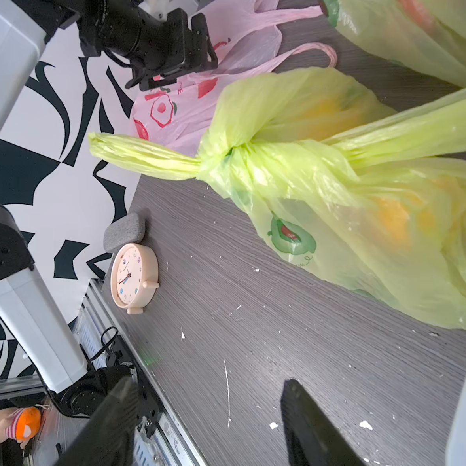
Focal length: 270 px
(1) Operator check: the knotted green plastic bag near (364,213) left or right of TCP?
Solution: Relative to my fingers, the knotted green plastic bag near (364,213) is on my right.
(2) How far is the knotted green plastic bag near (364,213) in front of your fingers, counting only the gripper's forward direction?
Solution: The remaining forward travel before the fingers are even with the knotted green plastic bag near (364,213) is 8.3 cm.
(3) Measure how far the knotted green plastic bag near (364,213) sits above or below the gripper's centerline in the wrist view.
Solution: In the wrist view, the vertical jog that puts the tool tip in line with the knotted green plastic bag near (364,213) is 3.2 cm up.
